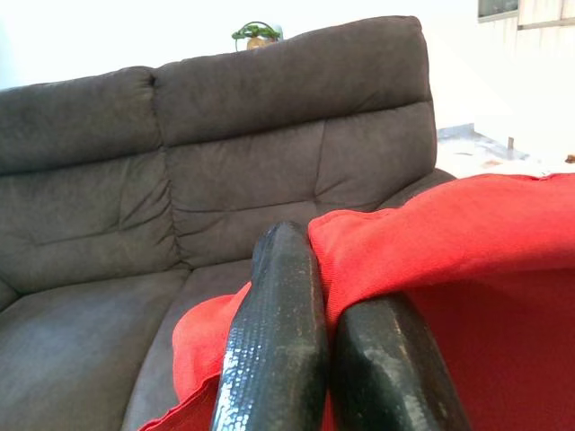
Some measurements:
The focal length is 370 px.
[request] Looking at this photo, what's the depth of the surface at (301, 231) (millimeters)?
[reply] 81
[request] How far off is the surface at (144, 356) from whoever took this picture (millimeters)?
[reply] 690
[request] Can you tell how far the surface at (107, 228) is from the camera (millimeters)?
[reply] 965
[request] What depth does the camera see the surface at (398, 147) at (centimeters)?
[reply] 89.4
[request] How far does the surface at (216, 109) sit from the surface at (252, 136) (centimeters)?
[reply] 10.8
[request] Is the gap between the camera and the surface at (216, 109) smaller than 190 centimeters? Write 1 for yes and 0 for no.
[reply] 1
